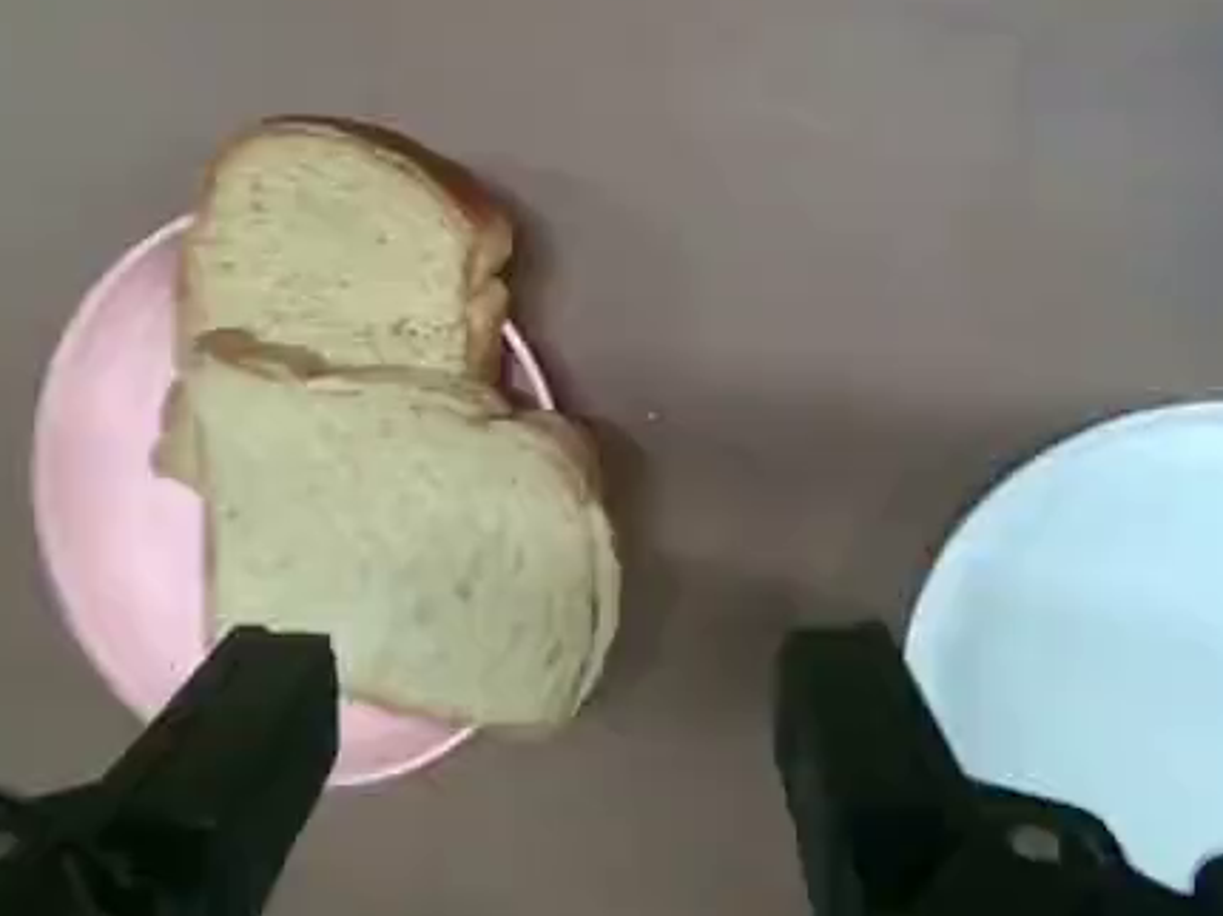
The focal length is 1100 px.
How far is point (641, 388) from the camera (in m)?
0.37
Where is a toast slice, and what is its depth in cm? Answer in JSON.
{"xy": [393, 516], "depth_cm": 33.6}
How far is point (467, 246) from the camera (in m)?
0.33
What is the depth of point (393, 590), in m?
0.34
